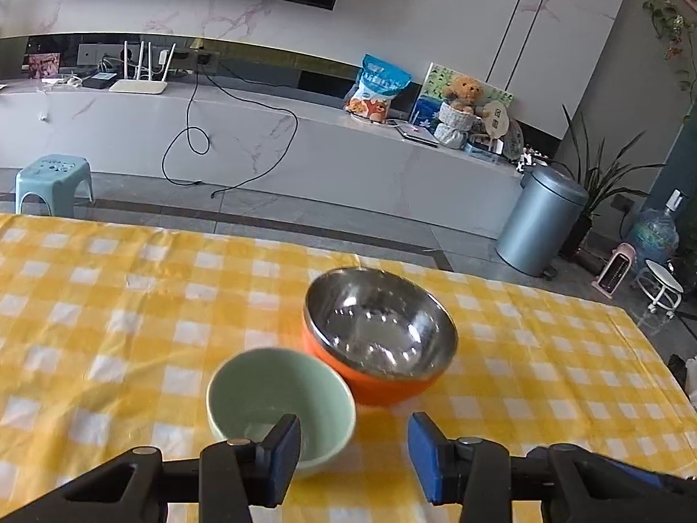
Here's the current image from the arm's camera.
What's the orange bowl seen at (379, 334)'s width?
12.5 cm

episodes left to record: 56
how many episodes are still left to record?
56 episodes

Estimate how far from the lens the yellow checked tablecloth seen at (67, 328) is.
31.3 cm

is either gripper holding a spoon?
No, no spoon there.

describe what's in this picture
Two bowls sit close together on a checked tablecloth in front of a pair of gripper arms, with a long white marble-look ledge and a wall behind.

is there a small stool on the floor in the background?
Yes, a light blue stool is on the floor at the left.

